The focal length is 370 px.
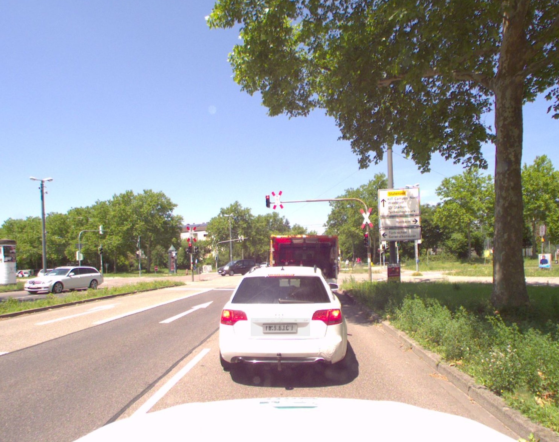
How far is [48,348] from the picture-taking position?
6.52 metres

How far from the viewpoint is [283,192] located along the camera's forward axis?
26.0 meters

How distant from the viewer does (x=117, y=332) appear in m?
8.00

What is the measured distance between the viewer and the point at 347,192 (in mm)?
70938

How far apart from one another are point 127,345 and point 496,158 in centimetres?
842

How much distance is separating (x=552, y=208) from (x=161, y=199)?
63753mm

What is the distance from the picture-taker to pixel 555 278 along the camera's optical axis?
19.0 metres

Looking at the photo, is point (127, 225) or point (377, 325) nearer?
point (377, 325)

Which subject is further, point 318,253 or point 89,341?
point 318,253

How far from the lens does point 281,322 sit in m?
4.35

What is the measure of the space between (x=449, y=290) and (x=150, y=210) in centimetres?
6243

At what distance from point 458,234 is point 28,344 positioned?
63.0m

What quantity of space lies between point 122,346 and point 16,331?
12.0 feet

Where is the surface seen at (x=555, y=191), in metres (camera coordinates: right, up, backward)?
(35.49, 3.66, -47.29)

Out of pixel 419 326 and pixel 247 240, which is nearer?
pixel 419 326

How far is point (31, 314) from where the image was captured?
11592 millimetres

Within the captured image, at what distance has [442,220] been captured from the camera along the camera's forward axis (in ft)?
173

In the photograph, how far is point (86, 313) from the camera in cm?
1127

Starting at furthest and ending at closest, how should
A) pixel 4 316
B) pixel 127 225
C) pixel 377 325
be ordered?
pixel 127 225
pixel 4 316
pixel 377 325

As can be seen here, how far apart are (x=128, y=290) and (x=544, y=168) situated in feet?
176

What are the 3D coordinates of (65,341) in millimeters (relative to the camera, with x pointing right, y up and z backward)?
(-4280, -2376, -7165)

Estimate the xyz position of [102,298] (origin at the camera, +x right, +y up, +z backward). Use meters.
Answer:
(-7.70, -3.34, -15.81)

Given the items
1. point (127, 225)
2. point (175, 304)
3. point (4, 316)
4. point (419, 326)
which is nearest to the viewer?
point (419, 326)
